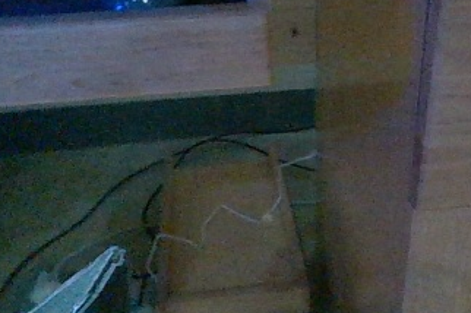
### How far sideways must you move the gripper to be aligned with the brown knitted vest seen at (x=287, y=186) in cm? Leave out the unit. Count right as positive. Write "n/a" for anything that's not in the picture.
n/a

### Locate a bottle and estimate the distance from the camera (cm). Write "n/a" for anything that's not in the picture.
n/a

